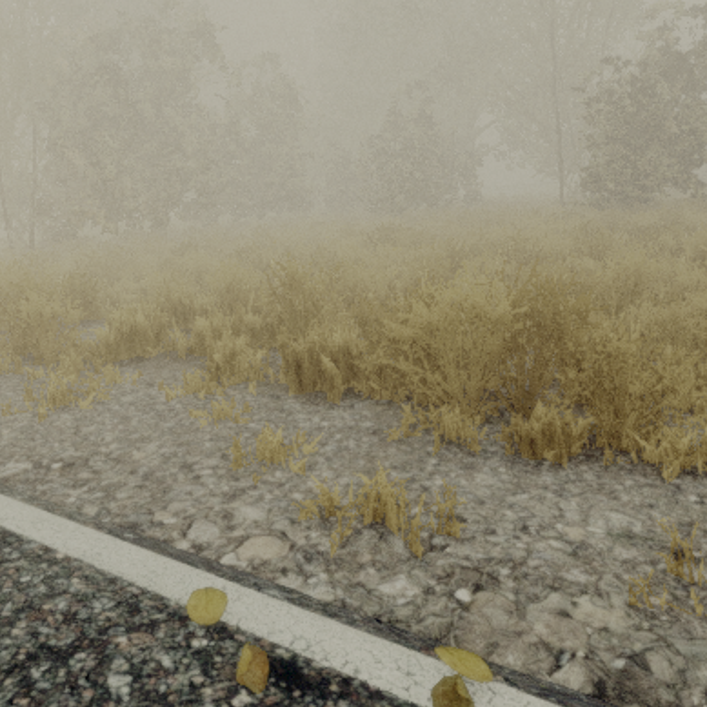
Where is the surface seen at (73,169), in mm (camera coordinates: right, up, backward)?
(-7002, 4575, -13213)

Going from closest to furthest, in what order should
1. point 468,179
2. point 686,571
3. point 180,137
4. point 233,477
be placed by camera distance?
point 686,571
point 233,477
point 180,137
point 468,179

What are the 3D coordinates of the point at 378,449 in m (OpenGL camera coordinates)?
(0.10, -0.46, -3.05)

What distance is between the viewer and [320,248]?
8752 millimetres

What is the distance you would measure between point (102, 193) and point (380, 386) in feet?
44.7

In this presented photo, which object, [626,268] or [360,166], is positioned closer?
[626,268]

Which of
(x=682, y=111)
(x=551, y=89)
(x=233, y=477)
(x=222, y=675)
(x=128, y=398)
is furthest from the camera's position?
(x=551, y=89)

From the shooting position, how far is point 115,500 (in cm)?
251

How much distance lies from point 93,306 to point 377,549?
508 cm

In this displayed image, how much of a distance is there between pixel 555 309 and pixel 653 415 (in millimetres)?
668

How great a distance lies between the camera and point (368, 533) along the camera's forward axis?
2.35 m

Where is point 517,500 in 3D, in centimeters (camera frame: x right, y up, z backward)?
(63, -57, -259)

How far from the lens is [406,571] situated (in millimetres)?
2114

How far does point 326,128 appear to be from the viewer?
2932 cm

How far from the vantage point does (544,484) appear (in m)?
2.72

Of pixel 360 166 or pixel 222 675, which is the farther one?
pixel 360 166

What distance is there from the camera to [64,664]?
147 cm

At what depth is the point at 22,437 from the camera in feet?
10.6

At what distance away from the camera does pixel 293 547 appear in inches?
86.9

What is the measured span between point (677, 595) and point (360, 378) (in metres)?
2.12

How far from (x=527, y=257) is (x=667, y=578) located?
20.2 ft

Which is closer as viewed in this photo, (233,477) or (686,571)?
(686,571)
